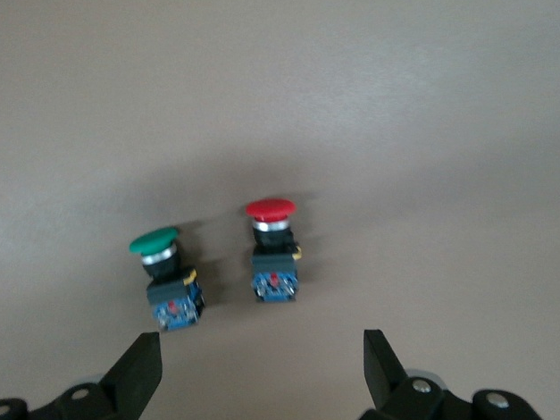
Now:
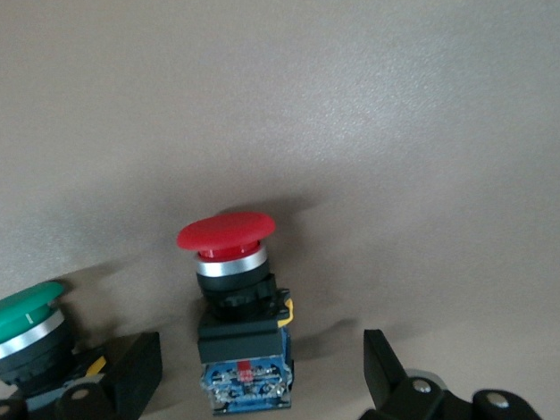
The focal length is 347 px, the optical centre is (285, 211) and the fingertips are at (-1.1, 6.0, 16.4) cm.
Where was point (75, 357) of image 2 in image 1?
[180, 270]
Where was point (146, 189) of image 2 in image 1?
[220, 169]
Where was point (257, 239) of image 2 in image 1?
[286, 214]
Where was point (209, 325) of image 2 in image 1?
[256, 254]
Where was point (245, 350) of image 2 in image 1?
[274, 268]
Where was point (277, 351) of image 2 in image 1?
[291, 271]
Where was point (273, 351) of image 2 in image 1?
[289, 271]
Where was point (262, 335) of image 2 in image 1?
[284, 262]
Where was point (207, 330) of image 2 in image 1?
[255, 257]
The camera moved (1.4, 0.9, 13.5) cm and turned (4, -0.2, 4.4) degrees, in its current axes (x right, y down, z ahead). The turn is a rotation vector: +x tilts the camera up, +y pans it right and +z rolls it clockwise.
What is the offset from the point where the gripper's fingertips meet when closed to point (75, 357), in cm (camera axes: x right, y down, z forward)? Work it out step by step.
In image 1: (180, 270)
Lens distortion: small
Corrected for the turn = (180, 270) rotated by (-4, 0.2, -4.4) degrees = (186, 303)
Parallax in x = 186 - 75 = 111 px
Pixels from centre = 186 - 285 = -99 px
Depth = (focal length * move right - pixels from centre * move ahead) / parallax = (347 * 1.4 - (-99) * 13.5) / 111 = (485.8 - (-1336.5)) / 111 = 1822.3 / 111 = 16.4 cm
Right of the camera = (x - centre x) * depth / focal length = (75 - 285) * 16.4 / 347 = -9.9 cm
Down from the camera = (y - centre y) * depth / focal length = (357 - 211) * 16.4 / 347 = 6.9 cm
Offset = (right, down, depth) - fingertips = (-9.9, 6.9, 16.4) - (-1.1, 6.0, 16.4) = (-8.8, 0.9, 0.0) cm
Would closing now pinch that exact spot? no
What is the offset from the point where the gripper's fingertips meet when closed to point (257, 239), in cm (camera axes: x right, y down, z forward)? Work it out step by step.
In image 1: (286, 214)
Lens distortion: small
Corrected for the turn = (286, 214) rotated by (-4, 0.2, -4.4) degrees = (288, 238)
Parallax in x = 288 - 257 = 31 px
Pixels from centre = 288 - 285 = 3 px
Depth = (focal length * move right - pixels from centre * move ahead) / parallax = (347 * 1.4 - 3 * 13.5) / 31 = (485.8 - 40.5) / 31 = 445.3 / 31 = 14.4 cm
Right of the camera = (x - centre x) * depth / focal length = (257 - 285) * 14.4 / 347 = -1.2 cm
Down from the camera = (y - centre y) * depth / focal length = (239 - 211) * 14.4 / 347 = 1.2 cm
Offset = (right, down, depth) - fingertips = (-1.2, 1.2, 14.4) - (-1.1, 6.0, 16.4) = (-0.1, -4.8, -2.0) cm
Would closing now pinch that exact spot? no
